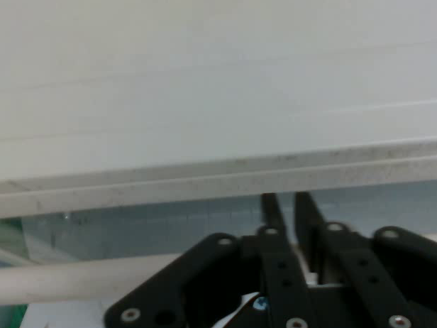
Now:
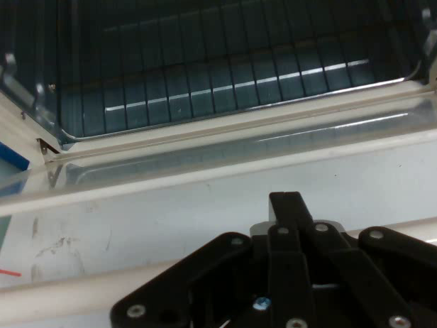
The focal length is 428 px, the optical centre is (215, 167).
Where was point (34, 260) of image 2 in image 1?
out of view
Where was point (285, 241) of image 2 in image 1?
on the gripper
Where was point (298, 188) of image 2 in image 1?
hidden
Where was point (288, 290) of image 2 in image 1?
on the gripper
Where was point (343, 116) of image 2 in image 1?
hidden
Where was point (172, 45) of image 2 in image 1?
hidden
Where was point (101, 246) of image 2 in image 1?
out of view
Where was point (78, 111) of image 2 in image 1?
[100, 225]
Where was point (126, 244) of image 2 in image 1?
out of view
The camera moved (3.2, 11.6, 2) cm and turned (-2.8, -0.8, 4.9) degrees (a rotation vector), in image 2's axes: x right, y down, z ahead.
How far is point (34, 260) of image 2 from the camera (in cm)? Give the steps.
In image 1: out of view, so can't triangulate
Depth: about 47.6 cm
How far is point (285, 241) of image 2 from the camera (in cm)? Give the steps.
In image 1: it moves with the camera, so can't triangulate
Depth: about 13.8 cm
